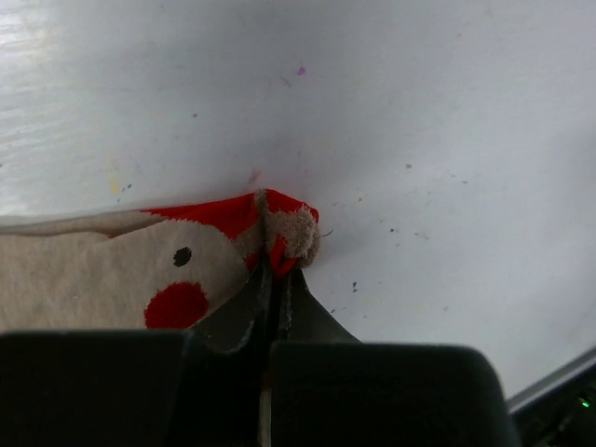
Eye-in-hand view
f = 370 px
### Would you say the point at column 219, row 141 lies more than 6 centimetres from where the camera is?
yes

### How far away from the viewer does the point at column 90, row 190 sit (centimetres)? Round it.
I'd say 12 centimetres.

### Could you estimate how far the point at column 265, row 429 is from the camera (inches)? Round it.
Close to 3 inches.

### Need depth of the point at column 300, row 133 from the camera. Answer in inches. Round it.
Looks like 5 inches.

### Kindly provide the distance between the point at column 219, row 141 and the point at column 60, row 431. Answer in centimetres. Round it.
roughly 11 centimetres

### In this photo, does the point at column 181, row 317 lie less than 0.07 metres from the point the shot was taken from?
no

